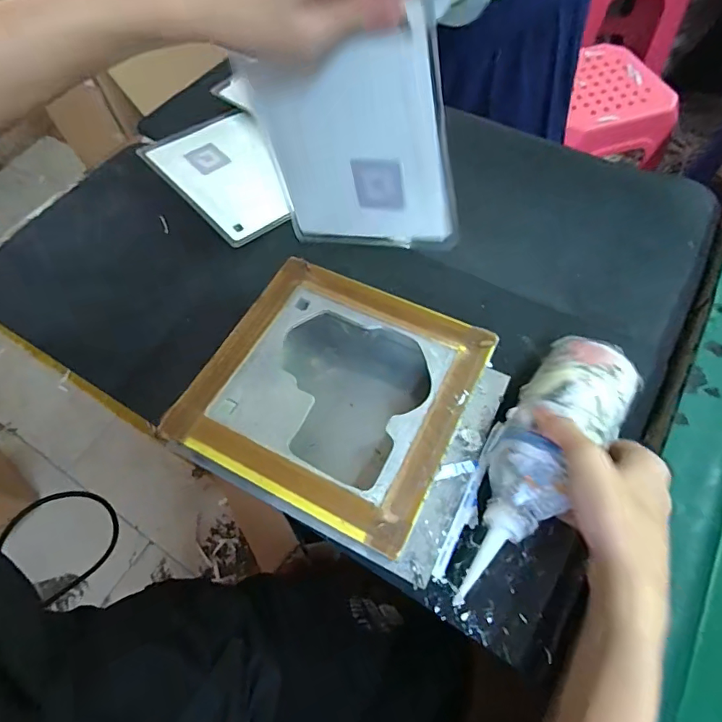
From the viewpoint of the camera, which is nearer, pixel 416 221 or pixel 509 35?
pixel 416 221

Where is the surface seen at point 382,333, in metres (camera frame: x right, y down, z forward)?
(0.021, -0.027, 0.459)

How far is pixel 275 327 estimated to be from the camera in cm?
41.0

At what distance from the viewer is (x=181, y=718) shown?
1.241ft

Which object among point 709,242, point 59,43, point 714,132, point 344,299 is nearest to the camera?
point 59,43

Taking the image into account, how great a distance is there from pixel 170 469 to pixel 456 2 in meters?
1.048

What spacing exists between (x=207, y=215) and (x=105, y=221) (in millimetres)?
166

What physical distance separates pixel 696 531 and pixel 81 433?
1.285m

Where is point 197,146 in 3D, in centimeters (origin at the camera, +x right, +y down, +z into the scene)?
(-19.3, -25.3, 54.5)

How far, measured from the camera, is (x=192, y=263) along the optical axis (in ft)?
1.741

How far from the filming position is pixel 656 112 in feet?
3.182

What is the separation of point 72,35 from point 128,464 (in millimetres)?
1037

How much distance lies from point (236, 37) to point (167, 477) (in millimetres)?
1028

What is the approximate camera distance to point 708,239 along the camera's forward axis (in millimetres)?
479

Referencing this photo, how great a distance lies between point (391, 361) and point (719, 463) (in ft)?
0.910

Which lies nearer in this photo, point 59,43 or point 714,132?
point 59,43

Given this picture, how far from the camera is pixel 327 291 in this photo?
0.429 m

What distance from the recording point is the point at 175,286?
51.4 cm

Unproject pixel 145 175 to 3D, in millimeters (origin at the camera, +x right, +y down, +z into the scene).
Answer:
(-280, -241, 601)

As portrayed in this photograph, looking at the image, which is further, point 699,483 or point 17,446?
point 17,446

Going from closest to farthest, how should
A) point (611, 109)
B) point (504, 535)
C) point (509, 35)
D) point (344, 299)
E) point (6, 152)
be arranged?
point (504, 535) < point (344, 299) < point (509, 35) < point (611, 109) < point (6, 152)

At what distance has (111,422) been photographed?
1.188 metres

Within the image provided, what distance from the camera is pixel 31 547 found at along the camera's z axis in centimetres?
105.4
